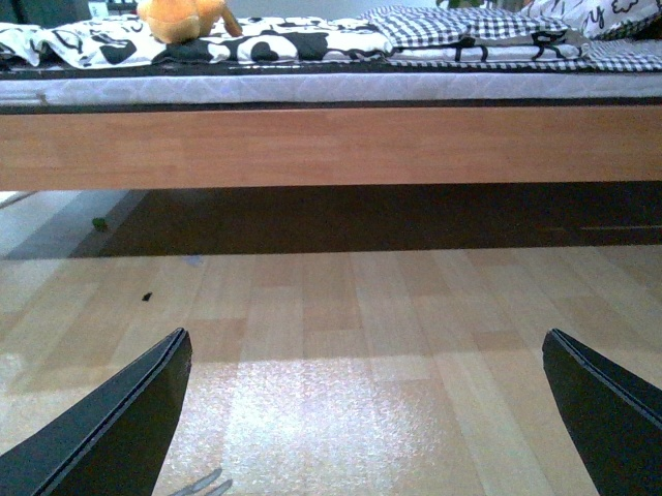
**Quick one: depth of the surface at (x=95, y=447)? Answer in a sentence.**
The surface at (x=95, y=447) sits 6.6cm from the camera.

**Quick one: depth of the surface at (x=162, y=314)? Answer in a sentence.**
The surface at (x=162, y=314) sits 96.7cm from the camera.

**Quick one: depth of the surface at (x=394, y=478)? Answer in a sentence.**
The surface at (x=394, y=478) sits 62.4cm from the camera.

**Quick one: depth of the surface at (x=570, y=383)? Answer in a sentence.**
The surface at (x=570, y=383) sits 9.0cm from the camera.

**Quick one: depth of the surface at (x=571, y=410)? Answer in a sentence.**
The surface at (x=571, y=410) sits 9.0cm from the camera.

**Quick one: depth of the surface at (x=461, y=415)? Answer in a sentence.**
The surface at (x=461, y=415) sits 72.2cm from the camera.

